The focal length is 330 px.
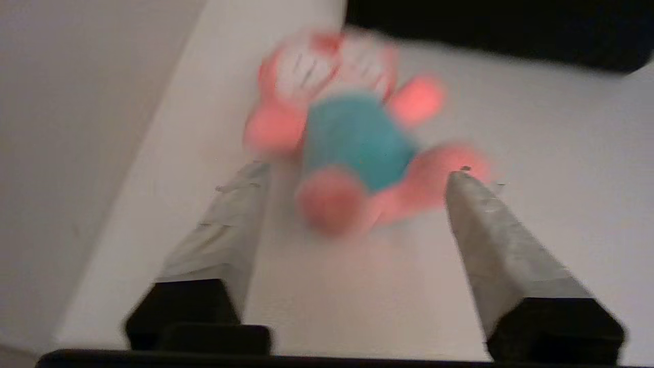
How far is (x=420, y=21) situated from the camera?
363 mm

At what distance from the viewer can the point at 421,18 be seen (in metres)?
0.362

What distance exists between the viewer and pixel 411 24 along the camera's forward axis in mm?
363

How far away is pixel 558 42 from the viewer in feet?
1.281

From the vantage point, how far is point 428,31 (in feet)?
1.198
